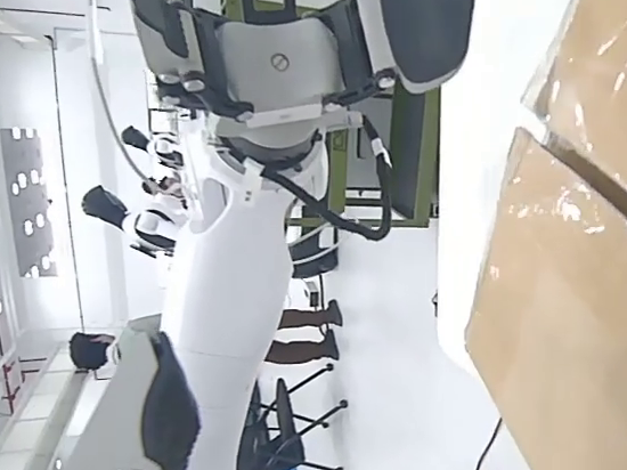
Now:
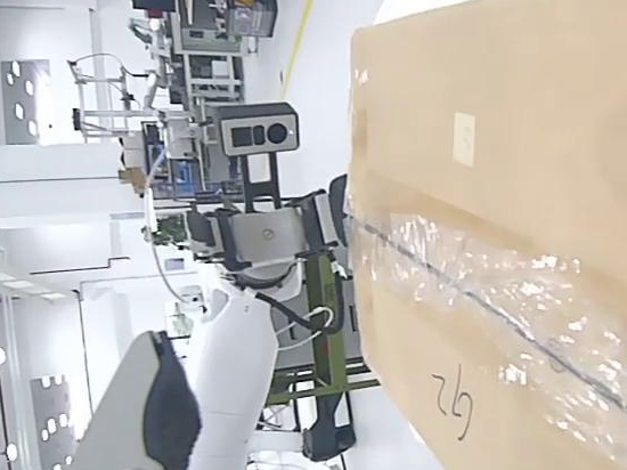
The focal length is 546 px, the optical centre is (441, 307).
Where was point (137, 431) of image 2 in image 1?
on the gripper
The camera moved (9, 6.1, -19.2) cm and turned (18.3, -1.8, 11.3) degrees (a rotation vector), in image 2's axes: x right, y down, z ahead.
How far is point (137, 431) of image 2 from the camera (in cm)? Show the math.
Match in image 1: it moves with the camera, so can't triangulate
Estimated depth ≈ 9.2 cm
